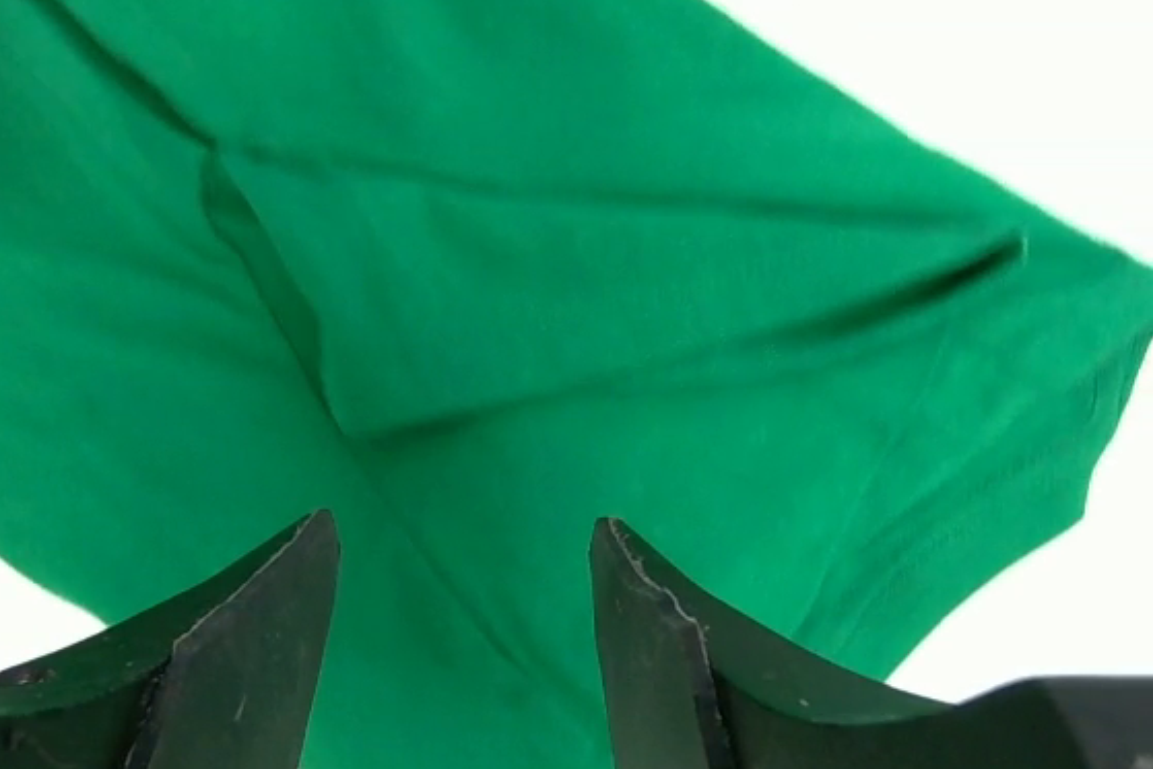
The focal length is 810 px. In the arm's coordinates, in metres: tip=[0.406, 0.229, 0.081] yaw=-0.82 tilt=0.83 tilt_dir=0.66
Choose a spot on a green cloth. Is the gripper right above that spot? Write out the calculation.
Green cloth: at (469, 248)
Going straight down, the gripper lands at: (449, 501)
Gap right in the picture ≈ 0.004 m
Gap up in the picture ≈ 0.062 m
Picture right, in the arm's axes = (cos(yaw), sin(yaw)) = (cos(-0.82), sin(-0.82)) = (0.682, -0.731)
Picture up, in the arm's axes = (-sin(yaw), cos(yaw)) = (0.731, 0.682)
Move = gap right × picture right + gap up × picture up = 0.004 × (0.682, -0.731) + 0.062 × (0.731, 0.682) = (0.048, 0.039) m
New position = tip + move = (0.406, 0.229) + (0.048, 0.039) = (0.454, 0.268) m
Length of the move = √(0.048² + 0.039²) = 0.062 m
Lined up (within 0.02 m)? 0.062 ≥ 0.02, so no
